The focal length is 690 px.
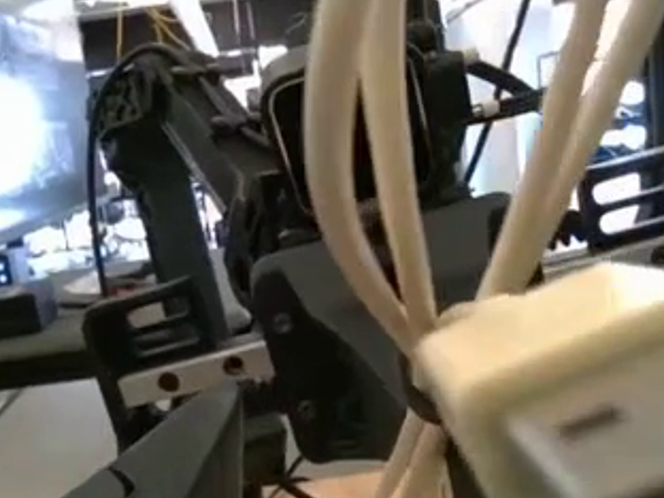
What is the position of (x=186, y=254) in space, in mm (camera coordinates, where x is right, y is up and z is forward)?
(-112, -4, 517)

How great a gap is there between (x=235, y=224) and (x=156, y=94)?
16.2cm

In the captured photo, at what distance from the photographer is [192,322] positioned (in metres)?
0.21

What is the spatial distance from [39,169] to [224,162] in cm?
81.5

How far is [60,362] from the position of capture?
826 mm

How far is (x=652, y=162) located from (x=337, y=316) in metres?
0.10

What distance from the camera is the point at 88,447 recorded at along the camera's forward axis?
2866 mm

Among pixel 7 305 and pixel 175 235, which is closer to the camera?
pixel 175 235

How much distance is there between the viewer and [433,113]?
0.687ft

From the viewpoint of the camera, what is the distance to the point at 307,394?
0.589ft

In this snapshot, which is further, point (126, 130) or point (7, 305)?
point (7, 305)

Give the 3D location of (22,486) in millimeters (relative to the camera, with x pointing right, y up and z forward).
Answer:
(-1229, -941, 2591)

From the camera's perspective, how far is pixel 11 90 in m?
1.01

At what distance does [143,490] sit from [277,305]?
11.1 cm

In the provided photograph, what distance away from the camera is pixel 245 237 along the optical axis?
0.31m

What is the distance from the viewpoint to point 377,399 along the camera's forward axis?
6.63 inches

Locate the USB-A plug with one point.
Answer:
(654, 413)

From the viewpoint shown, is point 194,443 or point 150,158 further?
point 150,158
